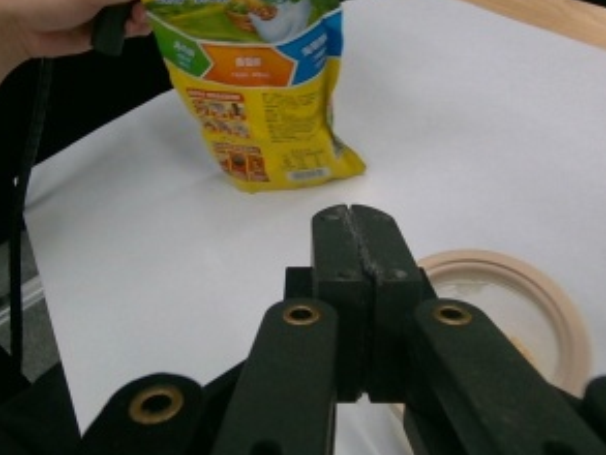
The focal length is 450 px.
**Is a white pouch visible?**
Nope

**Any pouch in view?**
Yep

